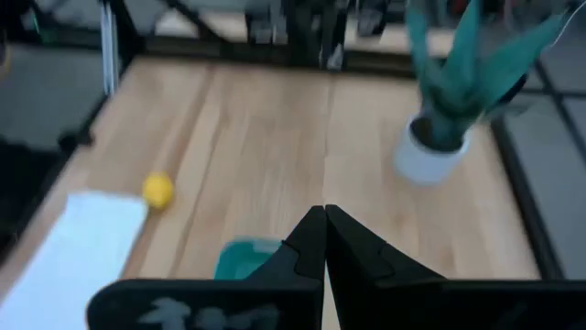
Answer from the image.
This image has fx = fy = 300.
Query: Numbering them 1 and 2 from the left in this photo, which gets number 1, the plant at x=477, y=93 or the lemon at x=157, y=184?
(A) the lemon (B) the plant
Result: (A) the lemon
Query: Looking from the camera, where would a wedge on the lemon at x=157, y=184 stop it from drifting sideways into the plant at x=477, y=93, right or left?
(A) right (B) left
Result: (A) right
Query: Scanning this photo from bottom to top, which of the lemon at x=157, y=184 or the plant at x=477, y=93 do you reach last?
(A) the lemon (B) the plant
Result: (B) the plant
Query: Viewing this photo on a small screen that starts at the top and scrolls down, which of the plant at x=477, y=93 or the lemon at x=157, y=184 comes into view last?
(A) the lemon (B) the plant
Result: (A) the lemon
